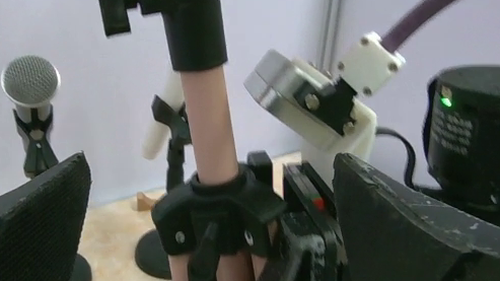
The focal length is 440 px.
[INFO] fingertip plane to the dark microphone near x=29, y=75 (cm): 20
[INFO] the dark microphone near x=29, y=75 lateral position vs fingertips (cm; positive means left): 17
